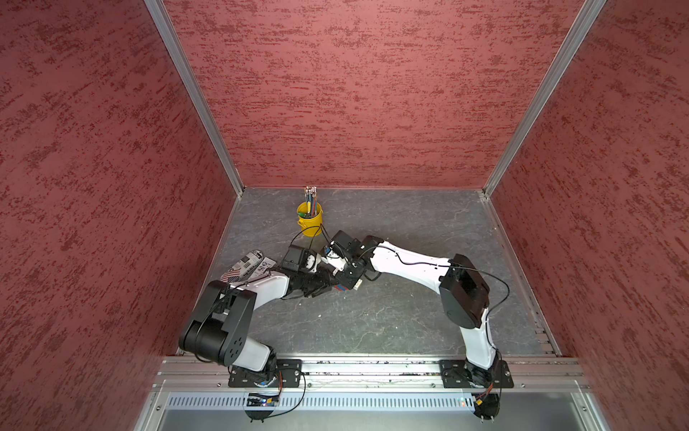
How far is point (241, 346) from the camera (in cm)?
47.4
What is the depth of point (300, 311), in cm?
87.5
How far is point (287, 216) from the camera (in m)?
1.14
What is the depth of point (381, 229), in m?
1.09
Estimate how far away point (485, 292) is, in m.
0.54
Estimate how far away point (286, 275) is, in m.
0.66
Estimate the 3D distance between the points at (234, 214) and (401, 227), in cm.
76.0
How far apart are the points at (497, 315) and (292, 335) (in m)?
0.68
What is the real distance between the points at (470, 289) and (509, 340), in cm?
45.6
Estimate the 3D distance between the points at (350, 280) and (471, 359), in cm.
36.8
